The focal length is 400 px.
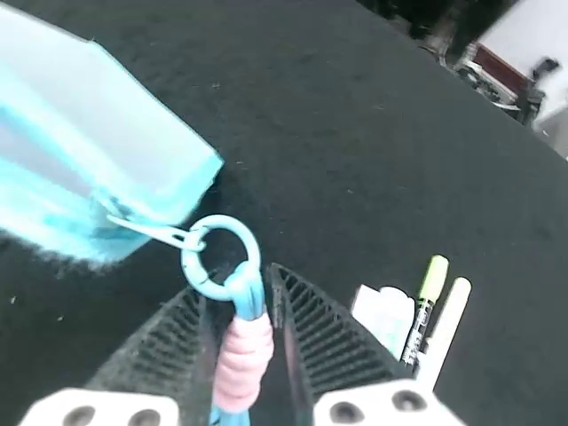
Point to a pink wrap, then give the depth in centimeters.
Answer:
[242, 355], 12.9 centimeters

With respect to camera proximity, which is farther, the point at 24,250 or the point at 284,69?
the point at 284,69

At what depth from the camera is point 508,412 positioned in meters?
0.288

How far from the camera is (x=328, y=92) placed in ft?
1.103

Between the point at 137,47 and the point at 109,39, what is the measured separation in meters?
0.019

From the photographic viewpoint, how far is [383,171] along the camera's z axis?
0.326 meters

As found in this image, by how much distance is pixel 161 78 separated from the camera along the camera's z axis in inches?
11.56

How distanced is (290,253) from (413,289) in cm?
9.8

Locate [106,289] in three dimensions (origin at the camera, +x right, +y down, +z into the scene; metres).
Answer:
(-0.110, 0.045, 0.238)

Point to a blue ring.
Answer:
(220, 254)

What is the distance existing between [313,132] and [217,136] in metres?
0.077

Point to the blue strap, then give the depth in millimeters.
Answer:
(244, 306), 124 millimeters

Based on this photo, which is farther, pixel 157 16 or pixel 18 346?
pixel 157 16

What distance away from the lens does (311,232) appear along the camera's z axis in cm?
29.0

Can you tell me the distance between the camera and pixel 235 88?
0.310 m

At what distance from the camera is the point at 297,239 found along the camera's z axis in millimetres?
285

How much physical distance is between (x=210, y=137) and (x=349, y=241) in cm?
12.7

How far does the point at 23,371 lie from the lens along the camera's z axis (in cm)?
21.3

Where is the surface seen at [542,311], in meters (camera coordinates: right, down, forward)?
(0.203, 0.080, 0.325)
